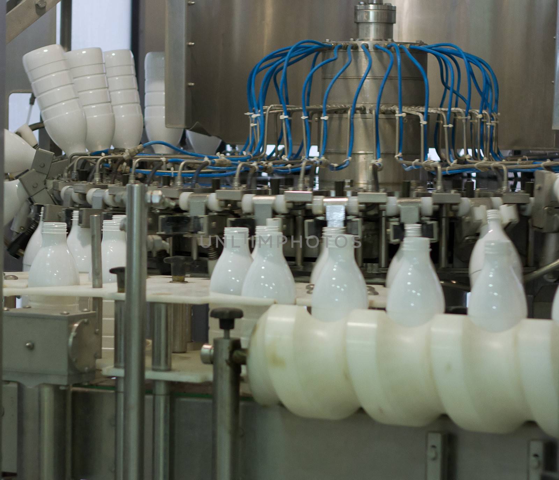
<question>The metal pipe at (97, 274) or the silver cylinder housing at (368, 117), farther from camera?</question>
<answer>the silver cylinder housing</answer>
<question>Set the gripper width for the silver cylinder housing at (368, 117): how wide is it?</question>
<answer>about 0.29 m</answer>
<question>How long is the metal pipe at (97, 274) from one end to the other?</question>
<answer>about 0.35 m</answer>
